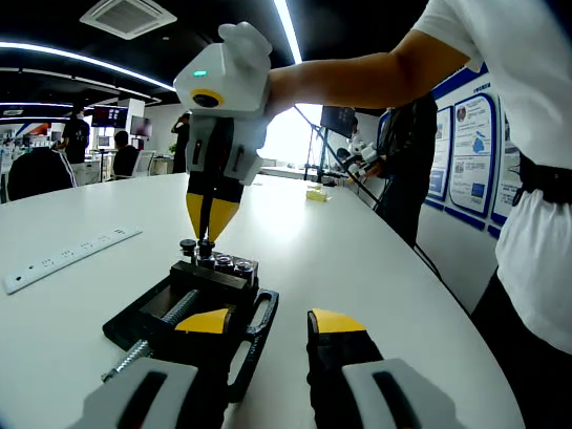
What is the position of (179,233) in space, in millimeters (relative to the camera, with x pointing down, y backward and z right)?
(38, -402, -210)

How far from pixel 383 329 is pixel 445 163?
7.755 ft

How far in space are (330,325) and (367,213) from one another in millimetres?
825

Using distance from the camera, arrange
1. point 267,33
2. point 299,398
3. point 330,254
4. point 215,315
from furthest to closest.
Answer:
point 267,33, point 330,254, point 299,398, point 215,315

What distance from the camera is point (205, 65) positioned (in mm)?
130

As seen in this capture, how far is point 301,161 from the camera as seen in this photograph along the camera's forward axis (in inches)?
178.60

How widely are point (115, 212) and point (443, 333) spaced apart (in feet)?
2.210

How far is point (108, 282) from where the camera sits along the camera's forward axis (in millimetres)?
208

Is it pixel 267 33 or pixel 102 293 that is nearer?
pixel 102 293

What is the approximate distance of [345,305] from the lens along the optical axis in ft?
0.835

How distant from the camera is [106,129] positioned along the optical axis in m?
2.270

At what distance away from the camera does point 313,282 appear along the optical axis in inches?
11.98

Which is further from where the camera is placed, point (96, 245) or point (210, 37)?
point (210, 37)

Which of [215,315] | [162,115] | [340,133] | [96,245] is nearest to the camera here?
[215,315]

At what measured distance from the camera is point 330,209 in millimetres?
827

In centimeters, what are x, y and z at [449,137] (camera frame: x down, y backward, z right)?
(-78.6, -173.7, 172.1)

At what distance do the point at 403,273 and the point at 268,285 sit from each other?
0.249 meters

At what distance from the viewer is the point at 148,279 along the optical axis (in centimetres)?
24.2

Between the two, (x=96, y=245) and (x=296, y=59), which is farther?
(x=296, y=59)

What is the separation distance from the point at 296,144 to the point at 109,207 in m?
4.365

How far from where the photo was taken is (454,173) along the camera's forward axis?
166.1 cm

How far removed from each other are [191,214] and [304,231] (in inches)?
13.82

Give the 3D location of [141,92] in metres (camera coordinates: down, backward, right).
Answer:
(-3.168, -4.180, -3.744)
